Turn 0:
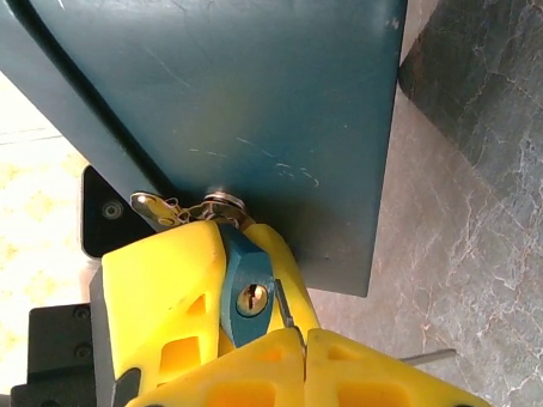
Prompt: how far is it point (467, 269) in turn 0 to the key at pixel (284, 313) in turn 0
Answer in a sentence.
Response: A straight line from point (467, 269) in turn 0 to the key at pixel (284, 313) in turn 0 would be 12.1 cm long.

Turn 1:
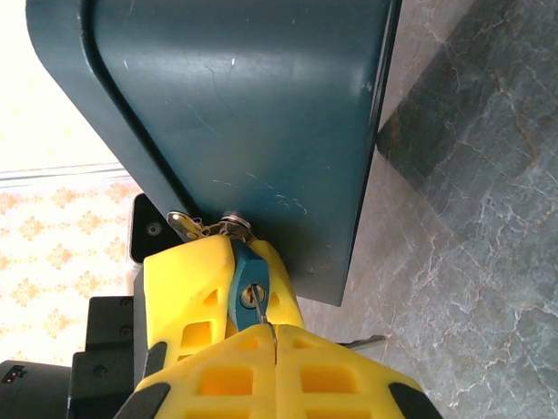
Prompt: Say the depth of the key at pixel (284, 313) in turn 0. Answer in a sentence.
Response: The key at pixel (284, 313) in turn 0 appears at a camera distance of 12.4 cm.

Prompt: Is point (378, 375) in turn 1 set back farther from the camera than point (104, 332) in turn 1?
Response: no

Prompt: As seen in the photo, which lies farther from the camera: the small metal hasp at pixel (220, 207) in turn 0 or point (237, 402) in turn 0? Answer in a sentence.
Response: From the camera's viewpoint, the farther of the small metal hasp at pixel (220, 207) in turn 0 and point (237, 402) in turn 0 is the small metal hasp at pixel (220, 207) in turn 0.

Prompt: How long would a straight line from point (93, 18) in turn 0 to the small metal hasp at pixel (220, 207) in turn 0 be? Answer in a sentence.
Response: The estimated distance from the small metal hasp at pixel (220, 207) in turn 0 to point (93, 18) in turn 0 is 6.4 cm.

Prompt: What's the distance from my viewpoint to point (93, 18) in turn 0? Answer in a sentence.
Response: The camera sees point (93, 18) in turn 0 at a depth of 7.8 cm.

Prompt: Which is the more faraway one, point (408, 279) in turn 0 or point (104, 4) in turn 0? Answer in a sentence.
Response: Between point (408, 279) in turn 0 and point (104, 4) in turn 0, the more distant from the lens is point (408, 279) in turn 0.

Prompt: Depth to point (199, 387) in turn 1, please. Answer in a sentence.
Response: Point (199, 387) in turn 1 has a depth from the camera of 6.7 cm.

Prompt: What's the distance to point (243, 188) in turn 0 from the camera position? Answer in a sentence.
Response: The range from the camera to point (243, 188) in turn 0 is 12.3 cm.

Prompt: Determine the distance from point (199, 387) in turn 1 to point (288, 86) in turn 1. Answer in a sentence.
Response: The Euclidean distance from point (199, 387) in turn 1 to point (288, 86) in turn 1 measures 5.9 cm.

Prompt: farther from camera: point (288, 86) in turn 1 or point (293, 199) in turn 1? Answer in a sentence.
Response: Depth comparison of point (288, 86) in turn 1 and point (293, 199) in turn 1: the farther is point (293, 199) in turn 1.

